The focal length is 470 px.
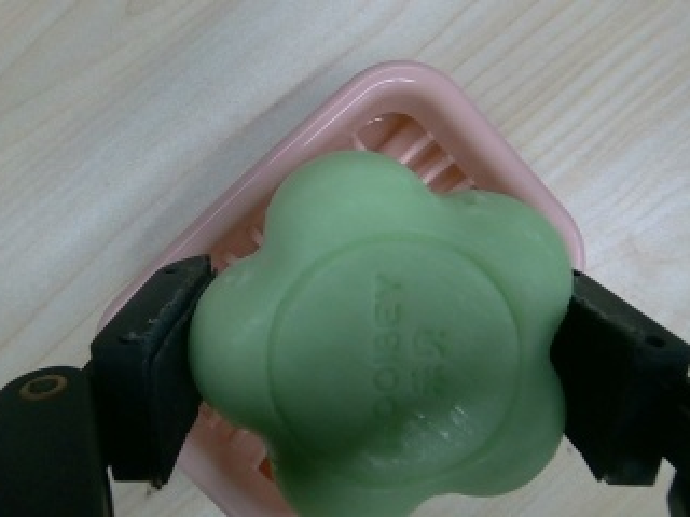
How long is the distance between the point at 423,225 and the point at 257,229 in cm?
5.9

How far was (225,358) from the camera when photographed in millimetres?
72

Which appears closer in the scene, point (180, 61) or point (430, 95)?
point (430, 95)

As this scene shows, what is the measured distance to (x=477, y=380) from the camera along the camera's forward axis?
2.93 inches

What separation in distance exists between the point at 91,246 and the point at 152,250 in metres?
0.019

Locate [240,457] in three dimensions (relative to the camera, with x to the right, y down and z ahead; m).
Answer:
(-0.030, 0.057, 0.131)

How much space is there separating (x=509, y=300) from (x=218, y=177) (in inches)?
4.12

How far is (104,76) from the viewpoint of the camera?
142 mm

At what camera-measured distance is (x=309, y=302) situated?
7.0 centimetres

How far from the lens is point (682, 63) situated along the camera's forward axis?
161mm

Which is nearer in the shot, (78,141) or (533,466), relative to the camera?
(533,466)

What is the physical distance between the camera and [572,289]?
0.084m

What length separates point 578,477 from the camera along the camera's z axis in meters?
0.166

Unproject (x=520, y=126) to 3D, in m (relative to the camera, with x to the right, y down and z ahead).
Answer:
(0.058, -0.044, 0.157)

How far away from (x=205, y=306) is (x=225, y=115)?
0.299ft

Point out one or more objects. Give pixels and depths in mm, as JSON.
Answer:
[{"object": "pink dish", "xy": [428, 91], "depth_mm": 123}]

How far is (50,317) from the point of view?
14.5 cm

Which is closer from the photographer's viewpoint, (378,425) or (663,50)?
(378,425)
